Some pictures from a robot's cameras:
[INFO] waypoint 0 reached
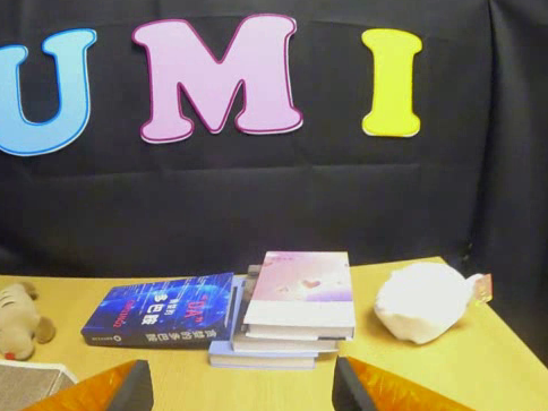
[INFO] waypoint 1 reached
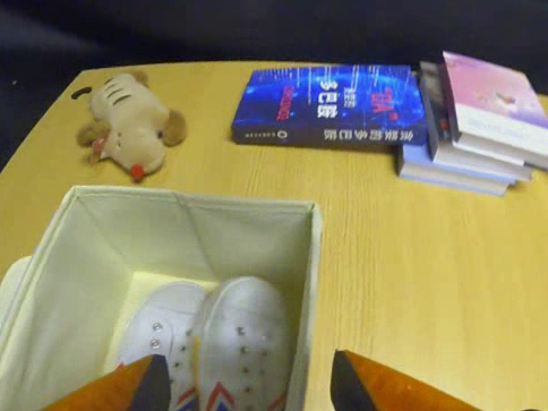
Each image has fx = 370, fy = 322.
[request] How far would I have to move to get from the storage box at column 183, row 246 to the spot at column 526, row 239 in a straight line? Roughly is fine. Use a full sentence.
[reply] The vector from the storage box at column 183, row 246 to the spot at column 526, row 239 has a length of 43 centimetres.
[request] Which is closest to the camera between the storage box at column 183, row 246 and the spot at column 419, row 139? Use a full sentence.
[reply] Looking at the storage box at column 183, row 246 and the spot at column 419, row 139, the camera sits closer to the storage box at column 183, row 246.
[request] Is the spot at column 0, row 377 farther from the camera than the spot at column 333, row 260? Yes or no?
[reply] no
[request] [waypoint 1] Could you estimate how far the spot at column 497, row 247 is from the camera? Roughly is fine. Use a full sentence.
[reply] From the lens, the spot at column 497, row 247 is about 41 centimetres away.
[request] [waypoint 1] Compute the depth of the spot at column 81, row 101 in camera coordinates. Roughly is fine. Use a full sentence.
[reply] The spot at column 81, row 101 has a depth from the camera of 69 centimetres.
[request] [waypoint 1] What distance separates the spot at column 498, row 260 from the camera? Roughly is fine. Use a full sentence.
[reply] Seen from the camera, the spot at column 498, row 260 lies at a depth of 39 centimetres.
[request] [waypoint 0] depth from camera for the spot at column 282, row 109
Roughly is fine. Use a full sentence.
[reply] The z-distance from the camera to the spot at column 282, row 109 is 81 centimetres.
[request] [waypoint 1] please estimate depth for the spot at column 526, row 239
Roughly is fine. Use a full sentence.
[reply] The distance from the camera to the spot at column 526, row 239 comes out to 41 centimetres.
